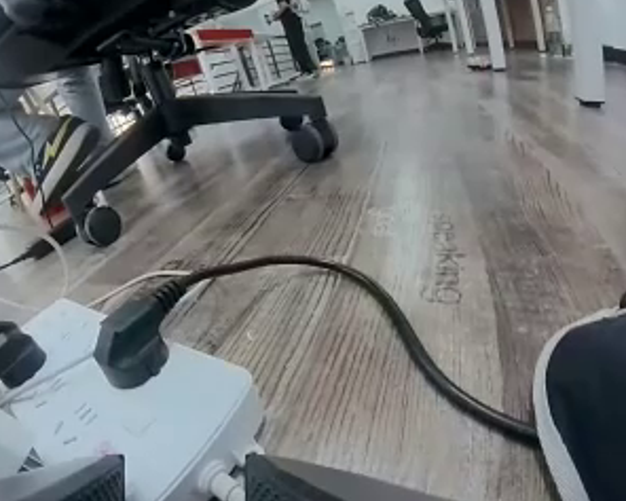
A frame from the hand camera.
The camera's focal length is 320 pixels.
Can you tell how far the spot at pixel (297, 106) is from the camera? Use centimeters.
49.1 centimeters

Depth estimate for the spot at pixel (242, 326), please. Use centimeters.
20.2 centimeters

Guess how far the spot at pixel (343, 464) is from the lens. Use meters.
0.118 meters

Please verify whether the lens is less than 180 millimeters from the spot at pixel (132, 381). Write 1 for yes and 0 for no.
1

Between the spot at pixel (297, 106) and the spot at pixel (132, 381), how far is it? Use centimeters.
46.8 centimeters

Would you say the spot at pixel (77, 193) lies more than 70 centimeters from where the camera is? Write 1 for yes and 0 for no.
0

